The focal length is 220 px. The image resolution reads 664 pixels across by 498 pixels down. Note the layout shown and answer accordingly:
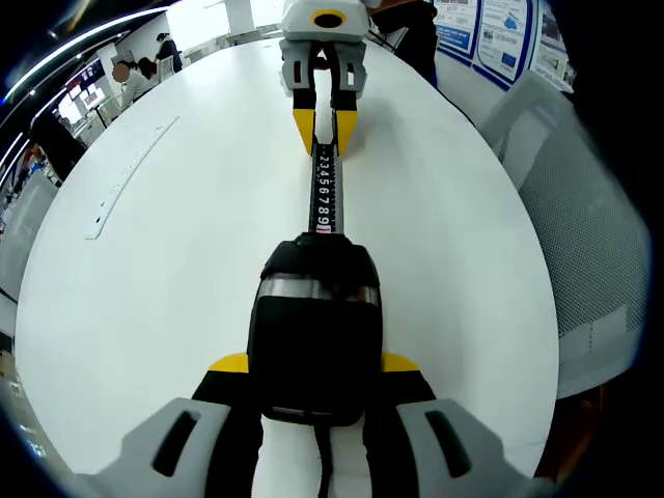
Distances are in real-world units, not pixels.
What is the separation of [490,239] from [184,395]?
30.3 centimetres

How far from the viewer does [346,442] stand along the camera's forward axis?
107mm

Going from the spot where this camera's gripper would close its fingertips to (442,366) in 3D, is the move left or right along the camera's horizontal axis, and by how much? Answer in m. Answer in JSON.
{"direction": "right", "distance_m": 0.080}

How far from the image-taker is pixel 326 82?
35.3 centimetres

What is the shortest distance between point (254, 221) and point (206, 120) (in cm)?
27.5

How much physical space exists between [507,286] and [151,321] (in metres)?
0.320

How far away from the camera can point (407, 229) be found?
0.180 meters

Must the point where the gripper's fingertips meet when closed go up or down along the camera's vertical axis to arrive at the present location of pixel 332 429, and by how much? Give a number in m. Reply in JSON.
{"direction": "down", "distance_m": 0.050}

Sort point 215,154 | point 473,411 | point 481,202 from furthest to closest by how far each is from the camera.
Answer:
point 215,154 > point 481,202 > point 473,411

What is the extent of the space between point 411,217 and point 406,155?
98mm

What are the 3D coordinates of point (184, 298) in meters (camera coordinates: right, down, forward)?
(-0.114, 0.031, 0.150)

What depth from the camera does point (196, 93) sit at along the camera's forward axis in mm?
389

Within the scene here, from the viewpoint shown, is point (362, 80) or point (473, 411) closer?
point (473, 411)

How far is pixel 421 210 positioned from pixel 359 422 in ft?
0.602

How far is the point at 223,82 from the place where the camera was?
1.348 feet

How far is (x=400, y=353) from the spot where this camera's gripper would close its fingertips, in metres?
0.052

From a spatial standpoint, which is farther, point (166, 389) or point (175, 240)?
point (175, 240)

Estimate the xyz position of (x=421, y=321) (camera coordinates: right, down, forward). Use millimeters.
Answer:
(69, 44, 145)

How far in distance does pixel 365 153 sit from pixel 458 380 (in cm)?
24.0

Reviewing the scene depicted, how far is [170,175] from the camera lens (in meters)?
0.220

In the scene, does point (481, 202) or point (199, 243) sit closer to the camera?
point (199, 243)

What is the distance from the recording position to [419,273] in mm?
162

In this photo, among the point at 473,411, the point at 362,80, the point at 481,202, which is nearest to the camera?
the point at 473,411

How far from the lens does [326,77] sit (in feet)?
1.223

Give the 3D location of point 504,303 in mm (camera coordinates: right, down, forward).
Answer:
(162, 39, 149)

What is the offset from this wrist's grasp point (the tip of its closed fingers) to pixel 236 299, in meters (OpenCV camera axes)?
(-0.069, -0.030, 0.036)

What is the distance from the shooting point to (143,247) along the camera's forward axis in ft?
0.561
